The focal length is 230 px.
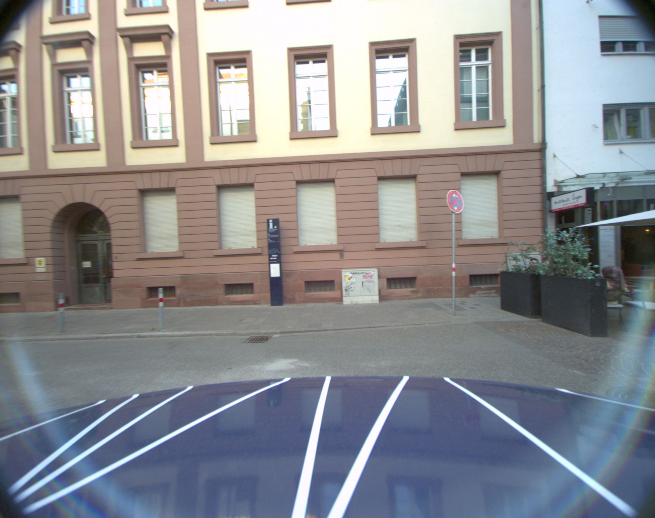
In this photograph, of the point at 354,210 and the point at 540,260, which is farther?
the point at 354,210

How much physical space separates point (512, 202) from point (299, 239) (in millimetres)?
7025

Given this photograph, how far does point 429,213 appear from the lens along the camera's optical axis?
7459 millimetres

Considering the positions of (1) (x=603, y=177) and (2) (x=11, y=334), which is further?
(1) (x=603, y=177)

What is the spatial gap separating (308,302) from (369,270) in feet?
7.45

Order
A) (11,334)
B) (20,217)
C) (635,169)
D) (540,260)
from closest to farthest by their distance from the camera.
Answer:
(540,260) → (11,334) → (635,169) → (20,217)

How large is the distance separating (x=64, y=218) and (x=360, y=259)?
34.2 feet

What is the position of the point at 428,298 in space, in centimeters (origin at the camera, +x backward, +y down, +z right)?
(-746, 118, 322)

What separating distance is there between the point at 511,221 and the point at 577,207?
1477 millimetres

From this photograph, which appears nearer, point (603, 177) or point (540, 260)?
point (540, 260)

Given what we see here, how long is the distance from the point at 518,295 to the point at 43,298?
14.4 meters

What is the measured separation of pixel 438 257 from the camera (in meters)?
7.47

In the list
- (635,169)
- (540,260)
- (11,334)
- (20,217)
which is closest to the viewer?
(540,260)

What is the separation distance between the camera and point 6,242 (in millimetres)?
8129

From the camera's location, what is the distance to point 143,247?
26.3 ft

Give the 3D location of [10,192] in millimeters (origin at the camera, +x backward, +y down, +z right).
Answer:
(-7840, -2333, -10833)

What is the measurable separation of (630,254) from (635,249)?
1.61 ft

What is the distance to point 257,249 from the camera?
25.0ft

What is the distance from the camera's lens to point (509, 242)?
7319 millimetres

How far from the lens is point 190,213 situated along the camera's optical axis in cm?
767

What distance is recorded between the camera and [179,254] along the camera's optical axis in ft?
25.3

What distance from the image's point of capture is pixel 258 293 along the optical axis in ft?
25.1

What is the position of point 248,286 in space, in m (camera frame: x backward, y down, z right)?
(-7.66, 0.82, -2.69)
